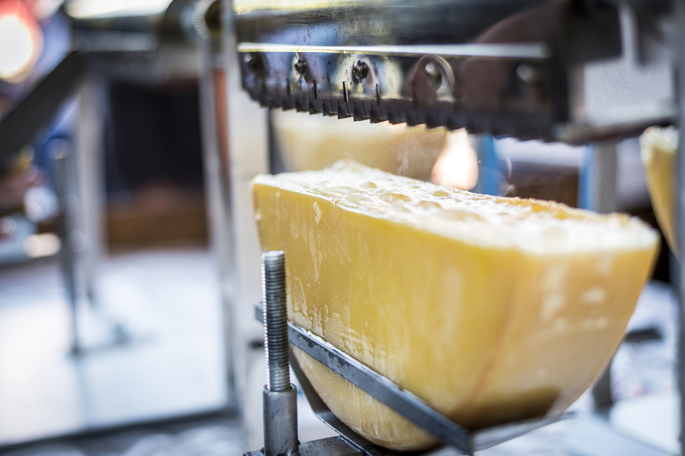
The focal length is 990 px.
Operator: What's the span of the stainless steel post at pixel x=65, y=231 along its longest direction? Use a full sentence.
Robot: Tip to tip, the stainless steel post at pixel x=65, y=231 measures about 27.7 cm.
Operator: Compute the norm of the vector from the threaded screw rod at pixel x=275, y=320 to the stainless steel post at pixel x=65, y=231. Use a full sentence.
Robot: From the threaded screw rod at pixel x=275, y=320 to the stainless steel post at pixel x=65, y=231 it is 79.0 cm.
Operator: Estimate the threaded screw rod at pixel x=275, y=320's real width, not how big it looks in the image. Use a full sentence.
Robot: The threaded screw rod at pixel x=275, y=320 has a width of 1.2 cm.
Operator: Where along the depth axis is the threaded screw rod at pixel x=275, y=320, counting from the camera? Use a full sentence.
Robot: From the lens, the threaded screw rod at pixel x=275, y=320 is about 54.3 cm away.
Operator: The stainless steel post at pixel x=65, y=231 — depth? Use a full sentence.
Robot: The depth of the stainless steel post at pixel x=65, y=231 is 126.5 cm.
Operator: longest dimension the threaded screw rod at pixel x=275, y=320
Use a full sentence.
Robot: The true length of the threaded screw rod at pixel x=275, y=320, not its pixel size, is 7.8 cm.
